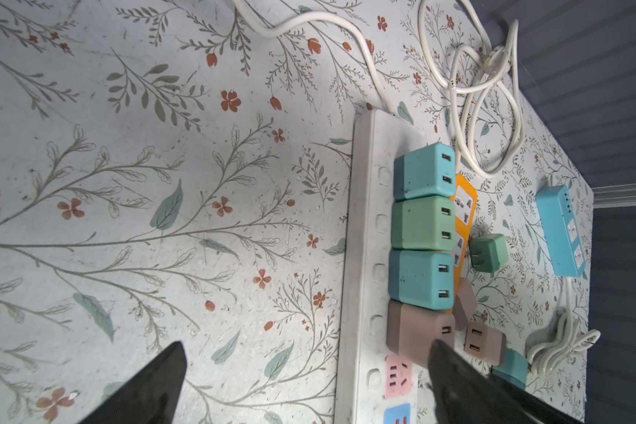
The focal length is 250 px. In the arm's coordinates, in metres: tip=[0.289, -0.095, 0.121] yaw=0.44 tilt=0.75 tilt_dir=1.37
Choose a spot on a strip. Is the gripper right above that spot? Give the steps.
Strip: at (368, 224)
Spot straight below the gripper: (238, 299)
Error right in the picture ≈ 0.105 m
Error up in the picture ≈ 0.056 m
Picture right, in the arm's axes = (cos(yaw), sin(yaw)) = (cos(0.44), sin(0.44)) = (0.905, 0.426)
Picture up, in the arm's axes = (-sin(yaw), cos(yaw)) = (-0.426, 0.905)
Move = error right × picture right + error up × picture up = 0.105 × (0.905, 0.426) + 0.056 × (-0.426, 0.905) = (0.071, 0.095) m
Target = tip + move = (0.289, -0.095) + (0.071, 0.095) = (0.360, 0.000) m
Length of the move = √(0.071² + 0.095²) = 0.119 m
Lined up (within 0.02 m)? 0.119 ≥ 0.02, so no
